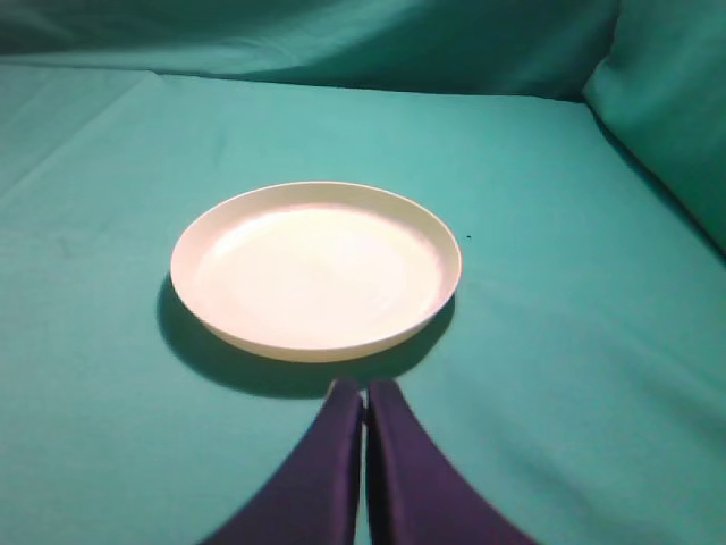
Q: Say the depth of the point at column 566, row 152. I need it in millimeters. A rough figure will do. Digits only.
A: 528
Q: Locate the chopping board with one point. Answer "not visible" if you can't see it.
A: not visible
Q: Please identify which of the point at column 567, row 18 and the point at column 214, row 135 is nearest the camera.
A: point at column 214, row 135
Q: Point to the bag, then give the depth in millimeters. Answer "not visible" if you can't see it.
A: not visible
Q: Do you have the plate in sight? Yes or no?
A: Yes.
